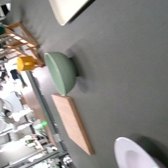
Q: How far does the camera sit from the spot at (118, 161) in centimeters?
A: 53.5 cm
Q: From this vantage point, how far off is the spot at (95, 74) in centimeters?
A: 56.0 cm
Q: hey which is further back, the spot at (63, 57) or the spot at (107, 24)
A: the spot at (63, 57)
Q: Tell me the distance between the camera and the spot at (56, 41). Measure in centimeters.
A: 75.4 cm
Q: In the actual world, the spot at (129, 92) is how far from the spot at (95, 74) in centimeters?
A: 13.9 cm
Q: Please compare the spot at (65, 63) and the spot at (129, 92) and say which is nearer to the camera.
A: the spot at (129, 92)
